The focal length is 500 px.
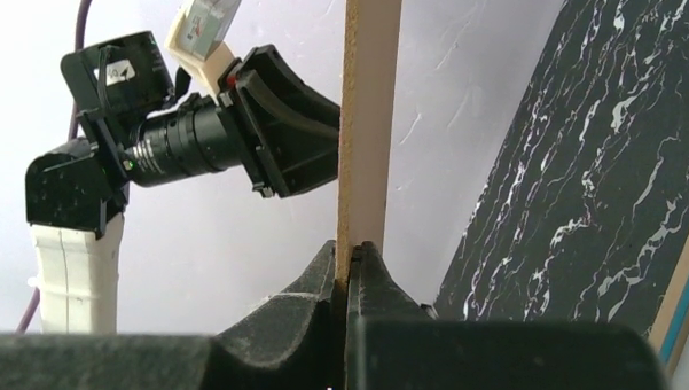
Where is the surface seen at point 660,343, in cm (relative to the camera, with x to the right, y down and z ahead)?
(23.1, 10.9, 34.8)

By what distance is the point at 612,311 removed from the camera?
43.1 cm

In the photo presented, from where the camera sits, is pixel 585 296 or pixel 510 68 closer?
pixel 585 296

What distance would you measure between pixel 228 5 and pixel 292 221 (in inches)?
19.15

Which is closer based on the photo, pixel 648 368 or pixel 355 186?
pixel 648 368

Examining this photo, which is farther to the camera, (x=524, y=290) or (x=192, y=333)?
(x=192, y=333)

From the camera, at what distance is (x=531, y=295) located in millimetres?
561

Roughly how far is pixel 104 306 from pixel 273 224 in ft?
1.178

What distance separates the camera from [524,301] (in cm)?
57.1

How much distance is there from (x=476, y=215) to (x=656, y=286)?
392 mm

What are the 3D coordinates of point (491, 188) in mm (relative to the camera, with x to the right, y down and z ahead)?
(229, -10, 763)

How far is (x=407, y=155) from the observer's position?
0.785 meters

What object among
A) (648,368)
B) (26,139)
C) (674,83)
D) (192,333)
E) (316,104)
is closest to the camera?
(648,368)

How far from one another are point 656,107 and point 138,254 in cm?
72.3

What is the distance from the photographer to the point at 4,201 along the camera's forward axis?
0.752 meters

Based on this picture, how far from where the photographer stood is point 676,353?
0.342 meters

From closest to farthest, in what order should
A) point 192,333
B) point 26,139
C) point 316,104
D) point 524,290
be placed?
point 316,104, point 524,290, point 26,139, point 192,333

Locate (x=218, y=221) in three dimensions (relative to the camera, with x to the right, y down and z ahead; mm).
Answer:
(-194, 42, 784)

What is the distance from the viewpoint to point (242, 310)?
81.6 cm

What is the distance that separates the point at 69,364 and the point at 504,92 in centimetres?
81.1

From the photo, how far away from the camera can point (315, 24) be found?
73.7 centimetres

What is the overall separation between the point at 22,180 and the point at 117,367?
84.8 cm

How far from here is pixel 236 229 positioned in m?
0.788
